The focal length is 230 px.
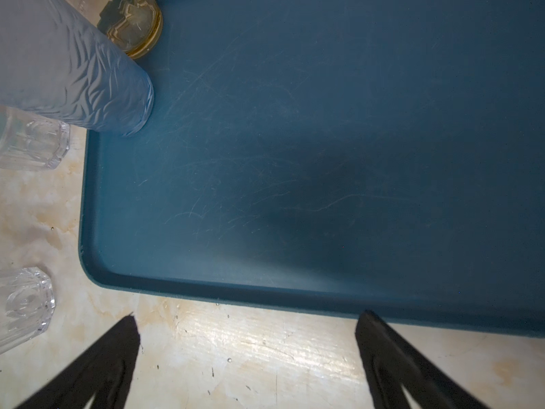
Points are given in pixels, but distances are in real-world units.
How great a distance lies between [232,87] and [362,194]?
0.129m

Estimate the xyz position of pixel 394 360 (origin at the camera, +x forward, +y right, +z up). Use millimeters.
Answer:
(79, 38, -46)

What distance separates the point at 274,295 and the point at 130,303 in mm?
132

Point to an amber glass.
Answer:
(135,28)

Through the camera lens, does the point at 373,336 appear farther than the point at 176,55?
No

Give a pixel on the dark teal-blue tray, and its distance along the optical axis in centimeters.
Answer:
(319, 141), 17.2 centimeters

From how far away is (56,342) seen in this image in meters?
0.208

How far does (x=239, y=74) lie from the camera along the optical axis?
0.185 meters

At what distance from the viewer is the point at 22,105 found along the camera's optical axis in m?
0.112

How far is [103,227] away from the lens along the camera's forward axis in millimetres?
201

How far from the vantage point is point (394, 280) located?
0.160m

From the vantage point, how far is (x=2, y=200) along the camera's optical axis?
232 millimetres

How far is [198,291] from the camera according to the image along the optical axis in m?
0.179

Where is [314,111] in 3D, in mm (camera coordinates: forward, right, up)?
(173, 30, 66)

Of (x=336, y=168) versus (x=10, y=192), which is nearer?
(x=336, y=168)

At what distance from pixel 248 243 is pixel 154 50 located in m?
0.191

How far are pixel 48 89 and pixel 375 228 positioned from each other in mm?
215

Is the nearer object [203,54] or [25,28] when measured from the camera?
[25,28]

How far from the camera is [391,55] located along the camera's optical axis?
167 millimetres
